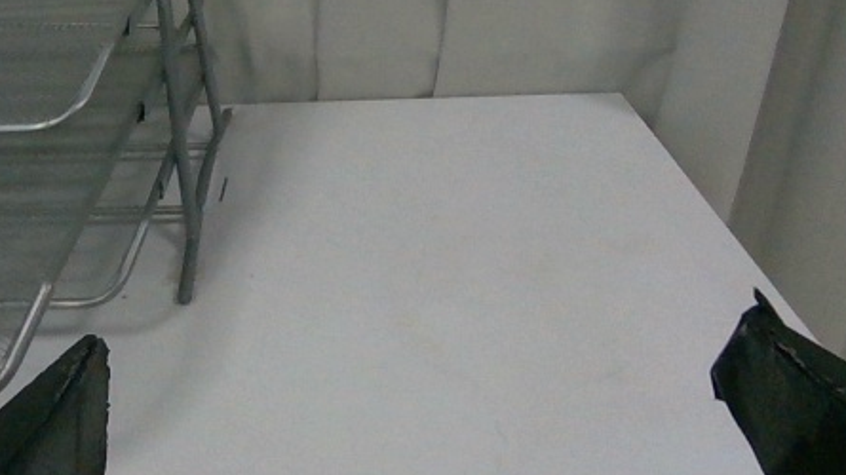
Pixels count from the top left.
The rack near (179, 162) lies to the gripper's left.
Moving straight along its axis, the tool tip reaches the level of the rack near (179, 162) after 380 mm.
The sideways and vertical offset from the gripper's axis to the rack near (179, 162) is 112 mm left and 189 mm down.
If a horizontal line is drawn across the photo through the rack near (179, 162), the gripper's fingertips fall below it.
